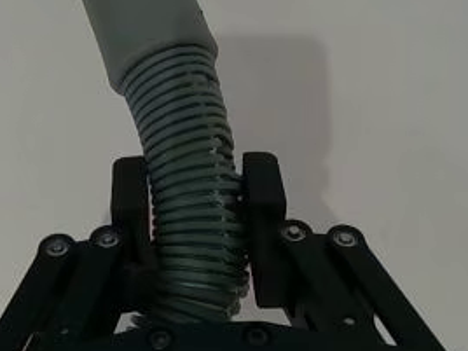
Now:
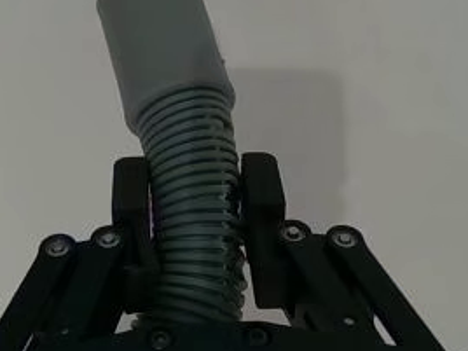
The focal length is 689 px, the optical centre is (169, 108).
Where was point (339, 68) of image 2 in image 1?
[343, 3]
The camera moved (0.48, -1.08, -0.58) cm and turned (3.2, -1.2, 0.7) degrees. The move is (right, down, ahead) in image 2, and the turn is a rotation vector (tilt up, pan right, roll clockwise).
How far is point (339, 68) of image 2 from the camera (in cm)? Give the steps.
Match in image 1: (343, 3)
Lens distortion: small
With the camera's turn undone = (343, 3) rotated by (-3.2, 1.2, -0.7) degrees = (356, 39)
Disparity in y = 39 - 68 = -29 px
Pixels from centre = 39 - 108 = -69 px
Depth = (focal length · move down - pixels from centre · move ahead) / disparity = (689 · (-1.08) - (-69) · (-0.58)) / (-29) = (-744.12 - 40.02) / (-29) = -784.14 / (-29) = 27.0 cm
